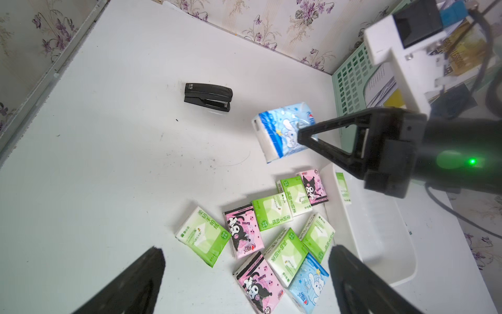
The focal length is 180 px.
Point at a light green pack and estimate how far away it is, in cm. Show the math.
Position in the image: (201, 232)
Endpoints: (185, 220), (221, 250)
Apparent span = √((221 - 185)² + (250 - 220)²) = 47 px
Real span ≈ 7.2 cm
Depth = focal length × real span / apparent span = 180 × 7.2 / 47 = 27.6 cm
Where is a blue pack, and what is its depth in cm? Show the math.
Position in the image: (306, 287)
Endpoints: (294, 275), (321, 291)
Apparent span = √((321 - 294)² + (291 - 275)²) = 31 px
Real span ≈ 5.4 cm
Depth = focal length × real span / apparent span = 180 × 5.4 / 31 = 31.4 cm
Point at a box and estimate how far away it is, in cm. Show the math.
Position in the image: (286, 253)
Endpoints: (274, 271), (300, 240)
Apparent span = √((300 - 274)² + (271 - 240)²) = 40 px
Real span ≈ 7.0 cm
Depth = focal length × real span / apparent span = 180 × 7.0 / 40 = 31.5 cm
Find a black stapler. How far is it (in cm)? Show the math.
Position in the image: (211, 96)
Endpoints: (184, 91), (231, 100)
Apparent span = √((231 - 184)² + (100 - 91)²) = 48 px
Real span ≈ 9.8 cm
Depth = focal length × real span / apparent span = 180 × 9.8 / 48 = 36.8 cm
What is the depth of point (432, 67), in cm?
14.1
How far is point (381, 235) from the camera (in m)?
0.422
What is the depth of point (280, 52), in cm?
62.6
